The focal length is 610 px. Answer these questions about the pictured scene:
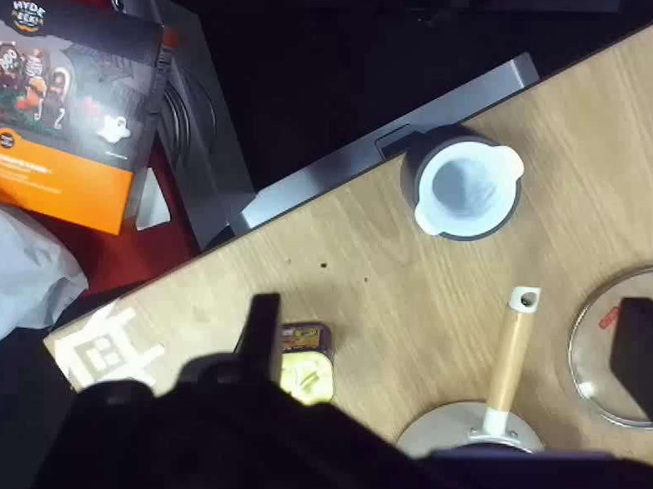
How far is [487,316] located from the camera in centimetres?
61.7

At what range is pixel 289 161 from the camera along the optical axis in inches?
52.25

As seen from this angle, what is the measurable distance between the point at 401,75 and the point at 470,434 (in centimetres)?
88.4

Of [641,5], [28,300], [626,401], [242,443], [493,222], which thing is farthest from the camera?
[641,5]

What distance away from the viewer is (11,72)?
72.2 cm

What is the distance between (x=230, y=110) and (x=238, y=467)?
124.7cm

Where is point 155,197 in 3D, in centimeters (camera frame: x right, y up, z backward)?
(-22.6, 6.3, -81.5)

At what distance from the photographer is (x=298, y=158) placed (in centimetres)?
132.5

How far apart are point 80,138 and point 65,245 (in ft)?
0.545

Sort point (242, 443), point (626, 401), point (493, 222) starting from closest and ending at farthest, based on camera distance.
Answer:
point (242, 443), point (493, 222), point (626, 401)

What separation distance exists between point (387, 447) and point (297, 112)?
125.5cm

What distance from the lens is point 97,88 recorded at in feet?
2.369

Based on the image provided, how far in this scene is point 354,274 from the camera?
2.017 ft

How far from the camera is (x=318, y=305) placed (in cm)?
62.4

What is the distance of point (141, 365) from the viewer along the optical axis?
652 millimetres

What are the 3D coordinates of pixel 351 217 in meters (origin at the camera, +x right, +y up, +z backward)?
(0.025, 0.026, -0.601)

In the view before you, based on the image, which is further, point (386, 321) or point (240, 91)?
point (240, 91)

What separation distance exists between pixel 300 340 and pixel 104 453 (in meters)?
0.490

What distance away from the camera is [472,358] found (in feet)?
2.060

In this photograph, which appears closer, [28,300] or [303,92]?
[28,300]

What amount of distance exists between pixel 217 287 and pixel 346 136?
751 millimetres

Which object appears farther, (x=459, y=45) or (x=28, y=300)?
(x=459, y=45)

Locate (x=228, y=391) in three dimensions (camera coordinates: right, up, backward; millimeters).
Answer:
(-18, -27, -110)
